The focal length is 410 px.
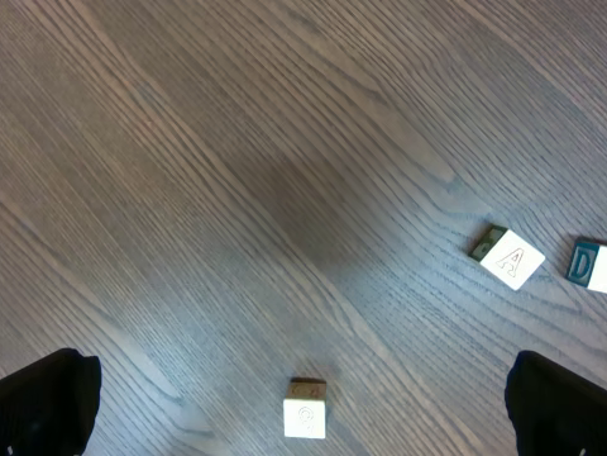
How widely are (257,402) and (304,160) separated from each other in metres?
0.201

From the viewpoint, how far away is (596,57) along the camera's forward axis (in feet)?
0.951

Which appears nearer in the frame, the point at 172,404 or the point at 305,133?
the point at 305,133

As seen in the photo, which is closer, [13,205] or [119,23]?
[119,23]

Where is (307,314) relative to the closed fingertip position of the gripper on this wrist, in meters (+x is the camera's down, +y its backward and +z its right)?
(0.035, -0.233, 0.008)

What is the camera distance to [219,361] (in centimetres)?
33.9

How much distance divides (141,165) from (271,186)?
0.111 metres

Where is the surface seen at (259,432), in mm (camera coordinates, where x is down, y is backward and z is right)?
(171, -340, -37)

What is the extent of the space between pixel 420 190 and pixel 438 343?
0.118 m

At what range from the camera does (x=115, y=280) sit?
1.130 ft

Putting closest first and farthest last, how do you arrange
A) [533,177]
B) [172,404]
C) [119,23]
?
1. [533,177]
2. [119,23]
3. [172,404]

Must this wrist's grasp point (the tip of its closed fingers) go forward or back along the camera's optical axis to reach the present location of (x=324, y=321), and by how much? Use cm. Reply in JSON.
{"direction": "forward", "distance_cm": 23.1}

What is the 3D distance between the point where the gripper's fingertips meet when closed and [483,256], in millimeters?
227

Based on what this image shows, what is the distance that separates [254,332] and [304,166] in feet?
0.457

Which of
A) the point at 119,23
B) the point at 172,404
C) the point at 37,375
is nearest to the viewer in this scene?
the point at 37,375

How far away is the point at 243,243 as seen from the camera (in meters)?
0.329

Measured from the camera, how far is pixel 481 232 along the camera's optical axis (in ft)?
1.010

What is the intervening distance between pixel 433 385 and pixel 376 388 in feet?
0.143

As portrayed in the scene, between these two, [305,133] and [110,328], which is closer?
[305,133]

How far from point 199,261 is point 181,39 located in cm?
17.7

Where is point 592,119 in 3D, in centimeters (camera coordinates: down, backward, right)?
(-7.6, -29.3, 20.2)

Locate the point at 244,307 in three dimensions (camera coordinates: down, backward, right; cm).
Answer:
(6.4, -33.3, -4.8)

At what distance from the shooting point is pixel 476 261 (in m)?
0.309

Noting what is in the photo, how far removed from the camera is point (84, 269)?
13.66 inches

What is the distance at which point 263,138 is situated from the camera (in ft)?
1.051

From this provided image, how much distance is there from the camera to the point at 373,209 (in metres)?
0.315

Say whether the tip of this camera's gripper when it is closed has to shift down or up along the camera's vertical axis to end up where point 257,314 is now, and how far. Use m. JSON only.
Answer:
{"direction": "down", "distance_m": 0.036}
